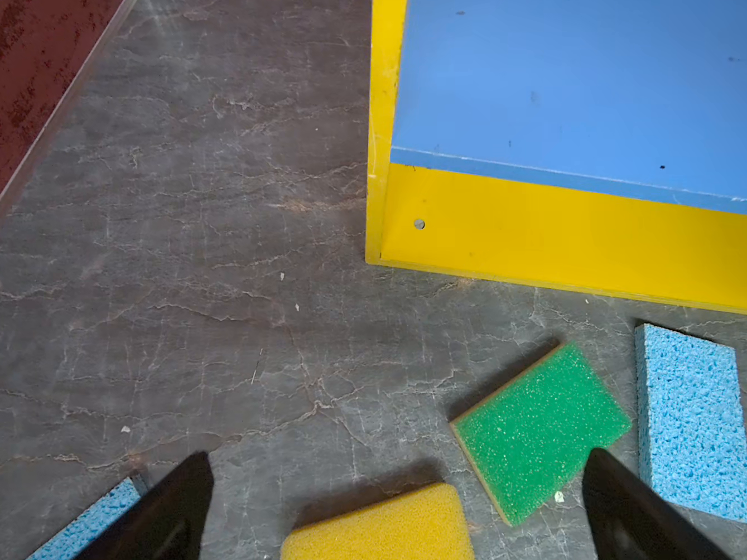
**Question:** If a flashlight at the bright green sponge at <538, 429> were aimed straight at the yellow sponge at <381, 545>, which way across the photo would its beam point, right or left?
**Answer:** Left

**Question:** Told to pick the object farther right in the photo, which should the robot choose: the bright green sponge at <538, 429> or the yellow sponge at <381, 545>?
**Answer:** The bright green sponge

